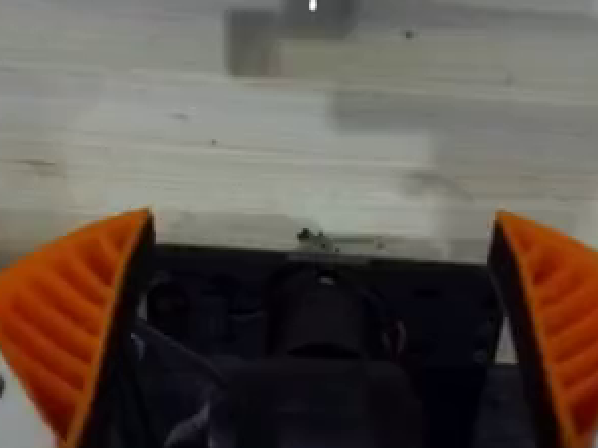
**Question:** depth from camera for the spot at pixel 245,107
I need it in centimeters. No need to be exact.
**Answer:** That's 37 cm.

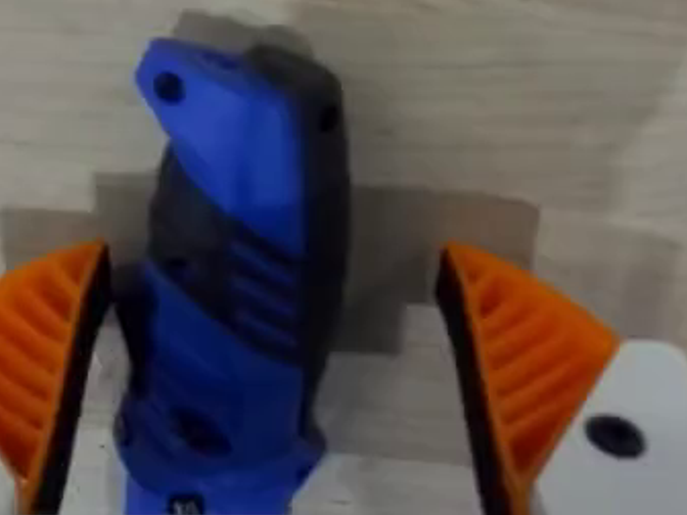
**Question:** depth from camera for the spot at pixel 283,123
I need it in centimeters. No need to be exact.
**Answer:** That's 17 cm.

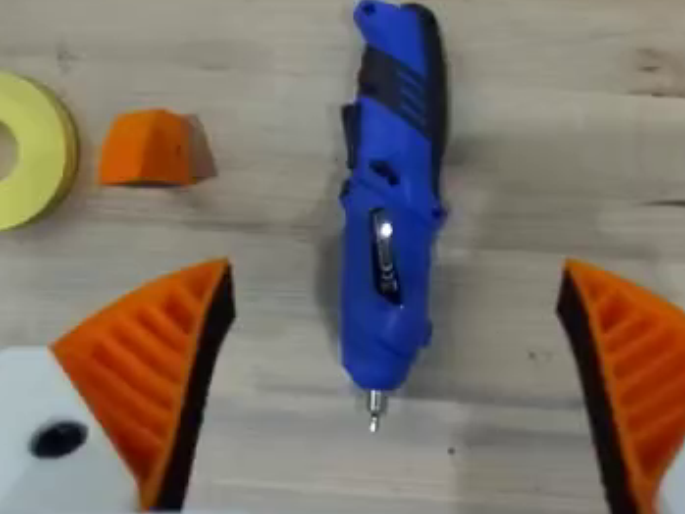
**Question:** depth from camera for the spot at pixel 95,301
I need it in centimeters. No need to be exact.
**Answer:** That's 43 cm.

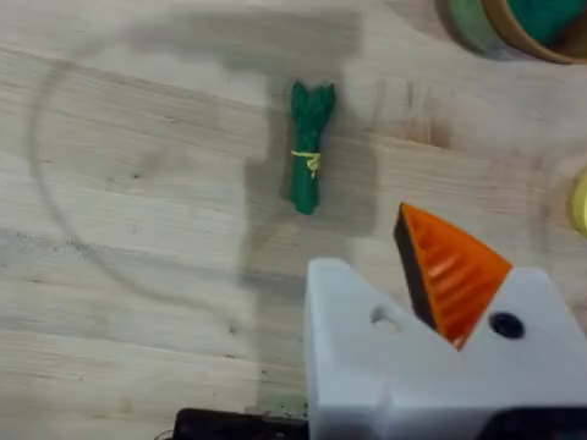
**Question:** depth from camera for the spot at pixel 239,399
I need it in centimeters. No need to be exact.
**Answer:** That's 41 cm.

